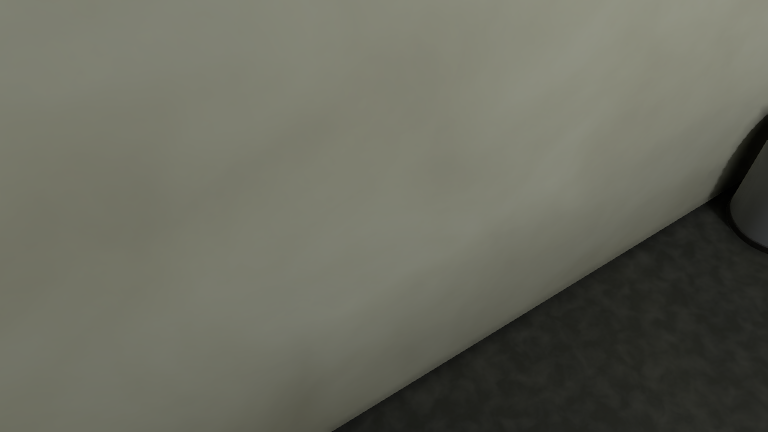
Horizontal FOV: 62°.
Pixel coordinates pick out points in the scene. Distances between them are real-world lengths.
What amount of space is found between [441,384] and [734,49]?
97.5 cm

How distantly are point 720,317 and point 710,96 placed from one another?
1.955 ft

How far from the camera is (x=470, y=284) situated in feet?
4.47

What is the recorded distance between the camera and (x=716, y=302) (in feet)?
5.50

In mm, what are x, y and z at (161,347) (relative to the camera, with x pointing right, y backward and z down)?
(-320, -922, 189)

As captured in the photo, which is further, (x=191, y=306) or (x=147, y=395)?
(x=147, y=395)

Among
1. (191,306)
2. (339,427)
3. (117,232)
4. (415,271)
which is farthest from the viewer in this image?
(339,427)

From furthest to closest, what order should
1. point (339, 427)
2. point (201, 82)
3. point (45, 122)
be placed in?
point (339, 427), point (201, 82), point (45, 122)

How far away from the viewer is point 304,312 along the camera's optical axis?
1.07 m

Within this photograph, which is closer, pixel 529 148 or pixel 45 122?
pixel 45 122

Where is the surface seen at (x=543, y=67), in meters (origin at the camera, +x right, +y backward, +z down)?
(0.245, -0.984, -0.228)

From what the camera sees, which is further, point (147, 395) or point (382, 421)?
point (382, 421)

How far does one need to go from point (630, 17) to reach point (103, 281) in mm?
871

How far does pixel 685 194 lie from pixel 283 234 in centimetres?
128.2

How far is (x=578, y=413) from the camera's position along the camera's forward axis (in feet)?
4.90

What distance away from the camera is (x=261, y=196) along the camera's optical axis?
0.83 metres

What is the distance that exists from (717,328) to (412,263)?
0.94 metres

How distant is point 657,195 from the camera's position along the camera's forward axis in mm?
1631

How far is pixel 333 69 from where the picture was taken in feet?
2.47

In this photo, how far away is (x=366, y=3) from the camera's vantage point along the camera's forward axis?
0.71m

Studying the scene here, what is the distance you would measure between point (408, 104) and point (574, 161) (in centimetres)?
51.3

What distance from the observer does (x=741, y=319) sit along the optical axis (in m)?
1.64

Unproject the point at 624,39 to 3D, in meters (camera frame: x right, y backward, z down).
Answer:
(0.397, -1.058, -0.292)
